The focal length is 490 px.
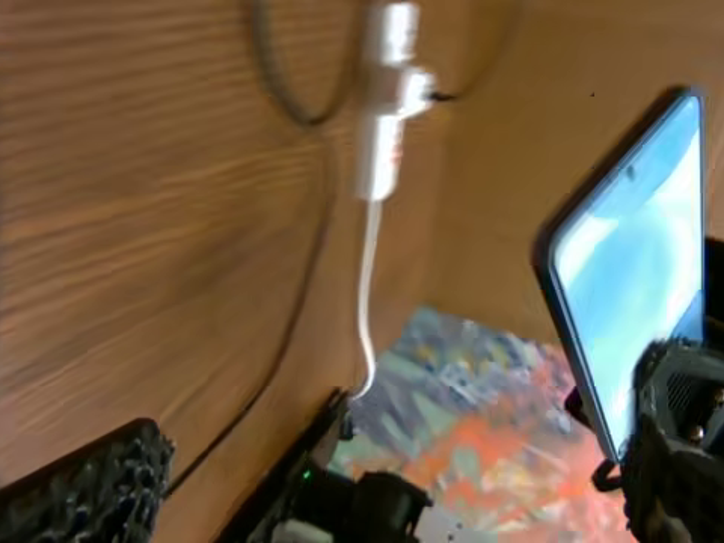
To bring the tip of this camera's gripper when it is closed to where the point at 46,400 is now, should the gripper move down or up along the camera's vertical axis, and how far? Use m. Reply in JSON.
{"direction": "down", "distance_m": 0.035}

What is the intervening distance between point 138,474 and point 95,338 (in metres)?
0.23

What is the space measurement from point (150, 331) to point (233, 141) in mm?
141

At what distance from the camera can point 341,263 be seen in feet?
1.95

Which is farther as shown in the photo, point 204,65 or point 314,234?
point 314,234

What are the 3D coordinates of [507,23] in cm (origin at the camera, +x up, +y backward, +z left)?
(41.7, -80.1, -24.4)

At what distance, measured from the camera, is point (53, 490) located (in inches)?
2.73

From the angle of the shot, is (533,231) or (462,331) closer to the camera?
(533,231)

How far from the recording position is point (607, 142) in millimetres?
803

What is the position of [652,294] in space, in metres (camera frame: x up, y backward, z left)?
(-0.009, -0.173, -0.108)

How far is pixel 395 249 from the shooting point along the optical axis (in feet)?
2.58

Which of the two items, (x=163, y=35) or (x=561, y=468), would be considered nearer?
(x=163, y=35)

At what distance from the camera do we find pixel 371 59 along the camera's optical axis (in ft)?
1.64

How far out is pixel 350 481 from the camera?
554 millimetres

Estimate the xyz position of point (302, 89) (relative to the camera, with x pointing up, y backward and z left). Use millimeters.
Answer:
(152, -415, 49)

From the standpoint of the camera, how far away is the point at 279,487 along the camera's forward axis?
1.768 ft

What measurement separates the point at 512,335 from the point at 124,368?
85.7 centimetres

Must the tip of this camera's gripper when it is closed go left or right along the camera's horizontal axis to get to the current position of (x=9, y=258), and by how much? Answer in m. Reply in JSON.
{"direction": "left", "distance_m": 0.167}

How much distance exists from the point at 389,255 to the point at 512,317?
1.247 feet

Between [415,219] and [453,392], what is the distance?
0.51 meters

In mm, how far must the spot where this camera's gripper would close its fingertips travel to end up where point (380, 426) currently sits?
1228

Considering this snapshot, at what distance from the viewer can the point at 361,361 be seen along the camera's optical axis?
0.78m

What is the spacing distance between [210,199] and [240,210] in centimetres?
3.8

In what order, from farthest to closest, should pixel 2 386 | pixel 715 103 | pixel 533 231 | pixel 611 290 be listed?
1. pixel 533 231
2. pixel 715 103
3. pixel 2 386
4. pixel 611 290

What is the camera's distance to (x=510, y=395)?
43.19 inches

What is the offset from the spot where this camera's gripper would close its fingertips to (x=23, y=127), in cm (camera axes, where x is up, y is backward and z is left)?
(9.7, -13.0, 15.4)

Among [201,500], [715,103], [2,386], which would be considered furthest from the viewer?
[715,103]
